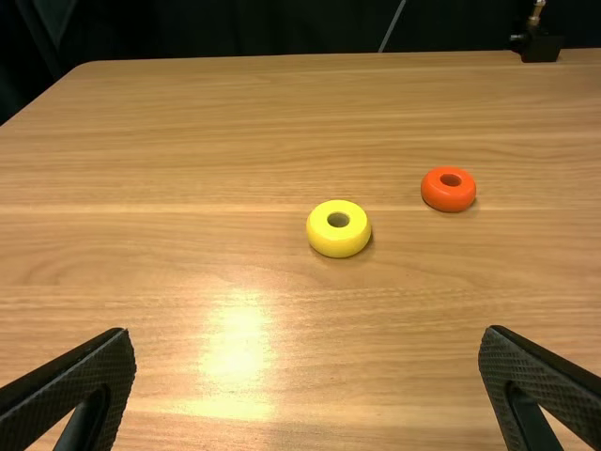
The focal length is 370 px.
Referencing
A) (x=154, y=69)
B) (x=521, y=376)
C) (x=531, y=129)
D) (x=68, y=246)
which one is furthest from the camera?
(x=154, y=69)

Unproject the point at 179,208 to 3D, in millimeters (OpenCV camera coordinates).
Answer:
(-108, -14, 321)

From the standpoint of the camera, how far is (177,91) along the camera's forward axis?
492 mm

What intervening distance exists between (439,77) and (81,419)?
0.529 m

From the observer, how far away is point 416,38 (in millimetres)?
675

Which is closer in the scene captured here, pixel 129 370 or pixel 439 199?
pixel 129 370

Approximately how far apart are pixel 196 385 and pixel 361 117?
1.065 feet

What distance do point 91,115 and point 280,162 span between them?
270mm

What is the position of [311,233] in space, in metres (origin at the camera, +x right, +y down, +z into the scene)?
(0.005, 0.007, 0.270)

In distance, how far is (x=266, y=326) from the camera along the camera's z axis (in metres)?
0.235

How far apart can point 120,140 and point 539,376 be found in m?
0.439

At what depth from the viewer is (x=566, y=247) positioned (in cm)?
26.9

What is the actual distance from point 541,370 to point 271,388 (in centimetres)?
16.7

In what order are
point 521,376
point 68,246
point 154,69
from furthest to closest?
point 154,69 > point 68,246 > point 521,376

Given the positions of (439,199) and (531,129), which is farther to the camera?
(531,129)

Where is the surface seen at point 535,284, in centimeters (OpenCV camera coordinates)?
(15.8, 4.1, 24.8)

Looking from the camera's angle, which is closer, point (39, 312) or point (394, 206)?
point (39, 312)

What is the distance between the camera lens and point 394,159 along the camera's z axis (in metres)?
0.358

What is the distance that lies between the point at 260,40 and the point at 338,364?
674 mm

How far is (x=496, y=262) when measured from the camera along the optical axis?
0.263 metres

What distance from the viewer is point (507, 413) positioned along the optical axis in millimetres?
71

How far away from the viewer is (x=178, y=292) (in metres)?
0.256

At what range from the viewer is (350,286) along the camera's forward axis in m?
0.254
